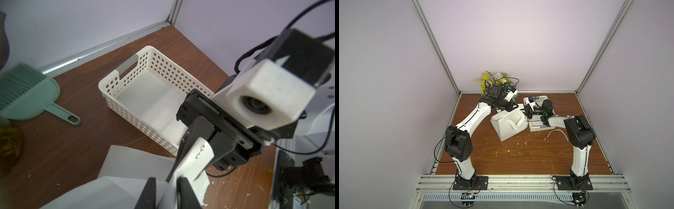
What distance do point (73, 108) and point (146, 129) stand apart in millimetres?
196

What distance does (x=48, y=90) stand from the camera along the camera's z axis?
0.29 meters

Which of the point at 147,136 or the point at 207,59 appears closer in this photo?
the point at 147,136

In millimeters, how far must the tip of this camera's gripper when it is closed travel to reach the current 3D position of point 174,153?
214

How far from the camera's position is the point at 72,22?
0.31 meters

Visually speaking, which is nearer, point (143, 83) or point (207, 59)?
point (143, 83)

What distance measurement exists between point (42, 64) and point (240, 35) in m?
0.71

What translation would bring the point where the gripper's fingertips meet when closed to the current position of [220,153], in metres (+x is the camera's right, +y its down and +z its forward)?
(0.054, -0.013, 0.024)

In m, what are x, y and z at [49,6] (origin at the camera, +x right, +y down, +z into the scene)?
(-0.254, -0.216, 0.254)

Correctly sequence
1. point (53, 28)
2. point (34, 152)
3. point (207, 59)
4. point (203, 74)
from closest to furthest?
point (34, 152) < point (53, 28) < point (203, 74) < point (207, 59)

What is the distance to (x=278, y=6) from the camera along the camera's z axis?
414 mm

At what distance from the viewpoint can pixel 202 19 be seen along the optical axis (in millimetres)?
566

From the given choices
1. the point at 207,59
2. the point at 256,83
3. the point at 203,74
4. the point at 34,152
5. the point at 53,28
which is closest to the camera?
the point at 256,83

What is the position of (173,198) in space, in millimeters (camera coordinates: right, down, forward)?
(4, 52, 77)

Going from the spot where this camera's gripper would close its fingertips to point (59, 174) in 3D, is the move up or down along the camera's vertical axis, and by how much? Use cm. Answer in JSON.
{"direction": "down", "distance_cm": 6.5}

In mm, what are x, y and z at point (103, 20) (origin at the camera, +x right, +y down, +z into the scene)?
(-197, -271, 363)

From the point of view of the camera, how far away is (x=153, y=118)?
354mm

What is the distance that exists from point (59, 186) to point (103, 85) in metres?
0.21

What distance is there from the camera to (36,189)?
0.22 meters

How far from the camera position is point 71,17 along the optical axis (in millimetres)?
296

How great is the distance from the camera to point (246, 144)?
0.433ft

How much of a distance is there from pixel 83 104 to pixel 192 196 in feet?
1.13

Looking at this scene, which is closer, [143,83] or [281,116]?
[281,116]

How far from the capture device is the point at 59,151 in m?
0.26

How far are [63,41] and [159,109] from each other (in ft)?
1.03

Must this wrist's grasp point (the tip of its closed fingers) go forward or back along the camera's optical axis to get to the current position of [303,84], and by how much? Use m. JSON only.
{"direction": "back", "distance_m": 0.037}

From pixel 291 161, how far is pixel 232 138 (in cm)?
54.9
